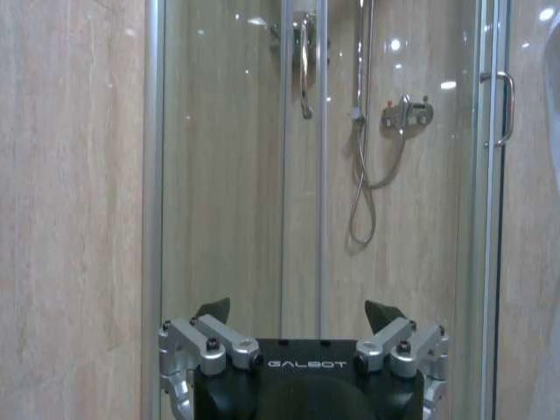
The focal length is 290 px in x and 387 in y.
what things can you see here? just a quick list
glass panels, metal handles, shower hose, wall valve, tiled walls, robot gripper
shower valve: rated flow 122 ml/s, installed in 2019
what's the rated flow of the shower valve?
122 ml/s
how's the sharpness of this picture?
it's a bit soft and grainy, though the main shapes are still easy to make out.
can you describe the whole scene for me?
a robot gripper is pointed at a glass shower enclosure with metal frames and handles. behind the glass there's a chrome shower fitting with a looping hose on a beige, stone-look wall.
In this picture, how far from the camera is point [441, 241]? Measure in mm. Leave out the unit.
1160
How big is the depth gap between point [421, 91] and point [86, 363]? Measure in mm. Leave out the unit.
603
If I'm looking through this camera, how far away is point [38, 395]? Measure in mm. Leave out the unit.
529
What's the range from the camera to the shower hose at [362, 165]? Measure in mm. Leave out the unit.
1280
